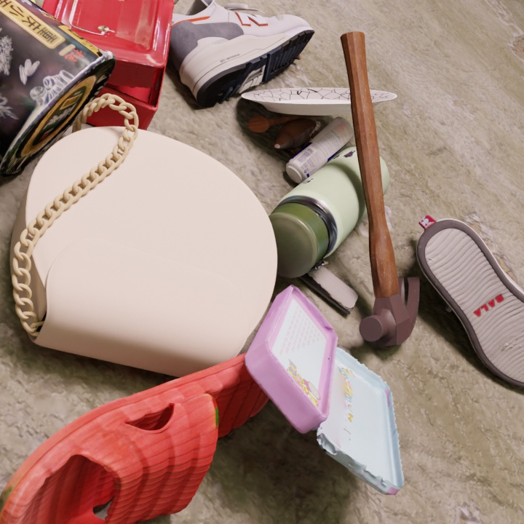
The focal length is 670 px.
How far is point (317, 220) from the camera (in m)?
0.68
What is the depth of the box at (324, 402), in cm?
56.0
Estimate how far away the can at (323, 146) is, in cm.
80.0
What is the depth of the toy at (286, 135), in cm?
81.5
